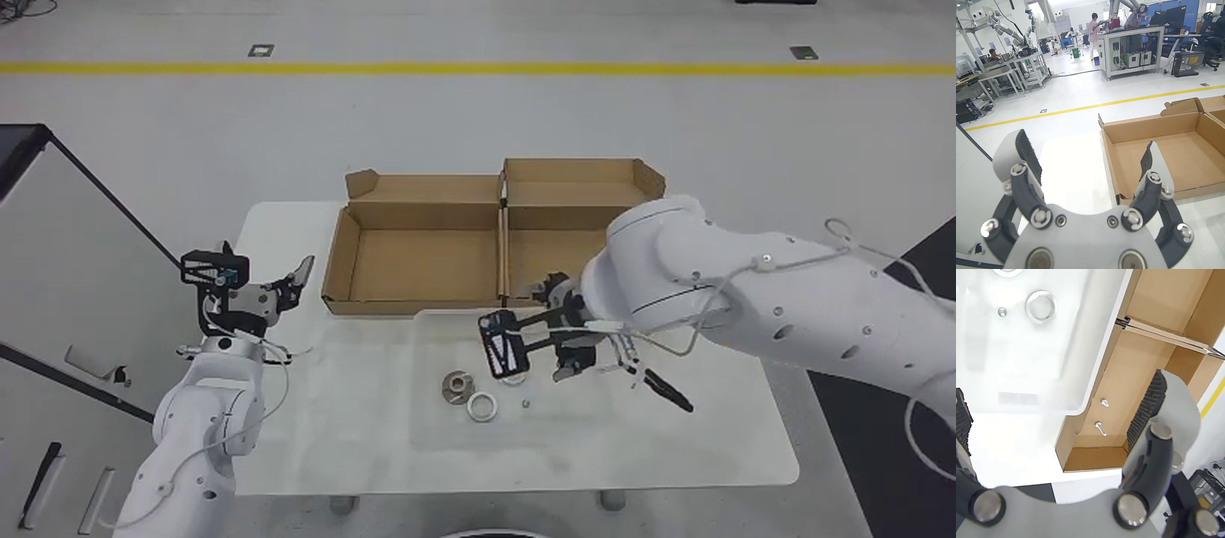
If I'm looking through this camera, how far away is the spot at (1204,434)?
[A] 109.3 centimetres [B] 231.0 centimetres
[B] 231.0 centimetres
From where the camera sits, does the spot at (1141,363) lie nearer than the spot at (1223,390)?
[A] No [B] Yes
[B] Yes
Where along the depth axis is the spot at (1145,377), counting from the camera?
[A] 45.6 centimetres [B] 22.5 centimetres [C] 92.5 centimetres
[A] 45.6 centimetres
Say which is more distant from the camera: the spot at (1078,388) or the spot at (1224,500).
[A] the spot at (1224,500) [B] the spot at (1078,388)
[A] the spot at (1224,500)
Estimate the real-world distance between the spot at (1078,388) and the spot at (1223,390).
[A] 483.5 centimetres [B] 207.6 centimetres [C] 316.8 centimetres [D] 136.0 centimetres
[B] 207.6 centimetres
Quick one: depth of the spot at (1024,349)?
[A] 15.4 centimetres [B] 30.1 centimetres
[B] 30.1 centimetres
